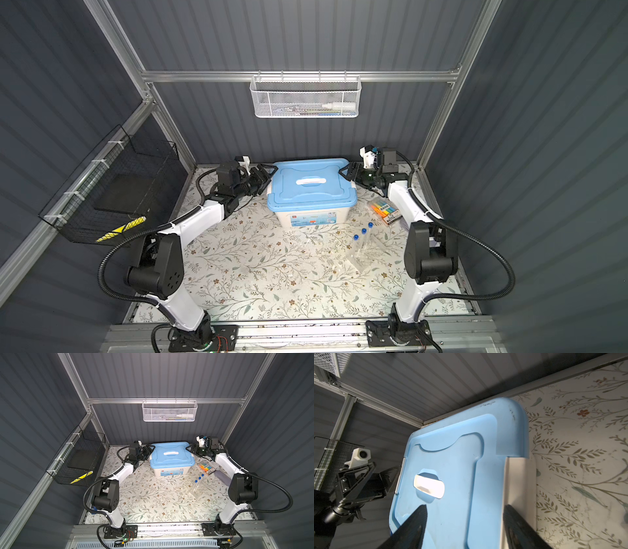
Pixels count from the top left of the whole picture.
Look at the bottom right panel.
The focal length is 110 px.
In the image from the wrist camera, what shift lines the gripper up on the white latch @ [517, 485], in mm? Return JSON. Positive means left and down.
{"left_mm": -48, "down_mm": -16}
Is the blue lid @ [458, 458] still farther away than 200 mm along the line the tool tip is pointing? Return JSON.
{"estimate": false}
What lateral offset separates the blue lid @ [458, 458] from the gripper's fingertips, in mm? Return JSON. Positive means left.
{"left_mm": 8}
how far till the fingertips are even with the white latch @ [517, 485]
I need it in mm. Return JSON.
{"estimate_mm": 11}
